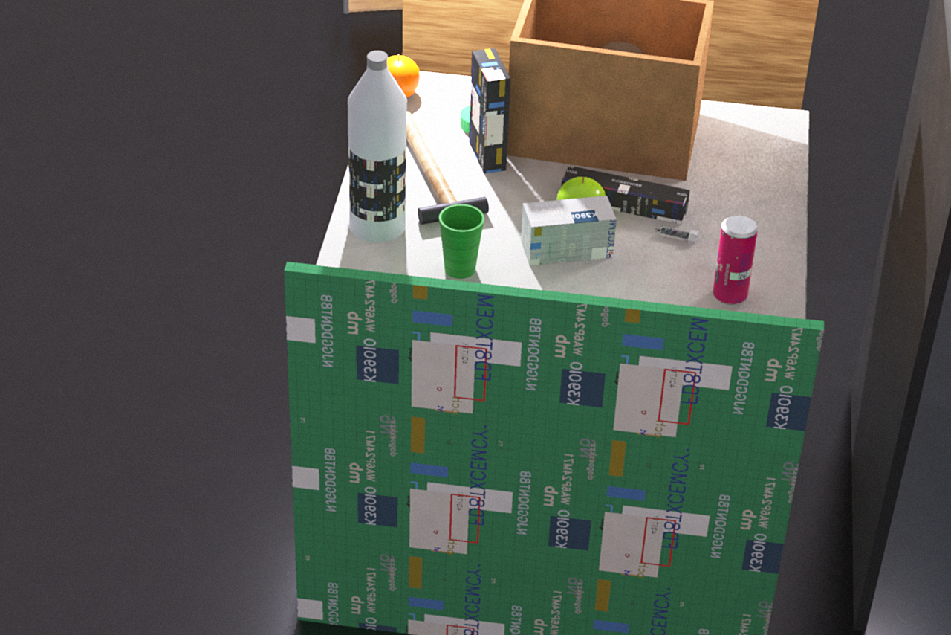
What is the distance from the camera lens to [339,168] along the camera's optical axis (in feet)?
14.099

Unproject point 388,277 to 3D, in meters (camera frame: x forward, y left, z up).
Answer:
(2.831, 0.124, 0.056)

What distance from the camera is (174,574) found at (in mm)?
3381

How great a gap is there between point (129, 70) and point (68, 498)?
137.9cm

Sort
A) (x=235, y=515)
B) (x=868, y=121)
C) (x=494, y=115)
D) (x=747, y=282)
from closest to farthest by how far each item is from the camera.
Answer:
(x=747, y=282) → (x=494, y=115) → (x=235, y=515) → (x=868, y=121)

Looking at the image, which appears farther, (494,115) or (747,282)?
(494,115)

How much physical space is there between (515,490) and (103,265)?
1313mm

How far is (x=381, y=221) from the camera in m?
3.060

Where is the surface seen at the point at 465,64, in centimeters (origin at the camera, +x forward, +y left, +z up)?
(380.9, 1.9, 48.4)

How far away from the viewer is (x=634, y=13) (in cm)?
327.6

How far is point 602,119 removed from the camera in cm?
319.2

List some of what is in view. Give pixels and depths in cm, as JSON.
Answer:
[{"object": "bottle", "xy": [377, 154], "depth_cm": 297.8}, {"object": "hammer", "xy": [435, 178], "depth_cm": 317.7}]

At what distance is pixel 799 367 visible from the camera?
2820 millimetres

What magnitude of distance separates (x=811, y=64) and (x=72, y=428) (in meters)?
2.005

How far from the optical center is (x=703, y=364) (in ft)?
9.321

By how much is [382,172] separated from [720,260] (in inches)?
20.59

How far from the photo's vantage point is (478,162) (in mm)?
3250

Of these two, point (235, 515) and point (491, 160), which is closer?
point (491, 160)
